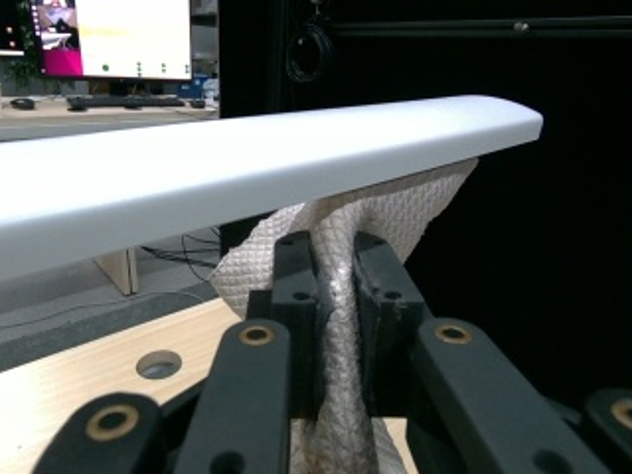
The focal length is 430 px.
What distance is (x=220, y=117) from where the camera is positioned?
1.427 metres

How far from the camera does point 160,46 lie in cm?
177.0

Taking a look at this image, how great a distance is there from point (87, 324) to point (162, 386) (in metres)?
1.318

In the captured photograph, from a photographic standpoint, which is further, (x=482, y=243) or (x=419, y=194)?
(x=482, y=243)

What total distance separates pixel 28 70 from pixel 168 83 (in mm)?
542

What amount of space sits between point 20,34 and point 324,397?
1.987 meters

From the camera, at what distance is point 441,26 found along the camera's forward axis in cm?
104.8

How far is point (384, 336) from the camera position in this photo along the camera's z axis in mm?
78

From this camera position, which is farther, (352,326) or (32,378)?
(32,378)

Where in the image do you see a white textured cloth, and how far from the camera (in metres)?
(409,212), 0.128 metres

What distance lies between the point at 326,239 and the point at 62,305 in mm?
1889

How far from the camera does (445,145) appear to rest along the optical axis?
92 millimetres

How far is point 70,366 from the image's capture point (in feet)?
1.487

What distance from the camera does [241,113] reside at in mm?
1450

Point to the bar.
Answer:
(202,172)

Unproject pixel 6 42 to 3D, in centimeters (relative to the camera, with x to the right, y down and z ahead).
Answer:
(-114.5, -72.2, 151.7)

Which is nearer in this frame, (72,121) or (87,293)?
(72,121)

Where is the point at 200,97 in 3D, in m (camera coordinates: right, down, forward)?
(-0.535, -0.644, 1.953)

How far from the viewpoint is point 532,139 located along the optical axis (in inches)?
5.75
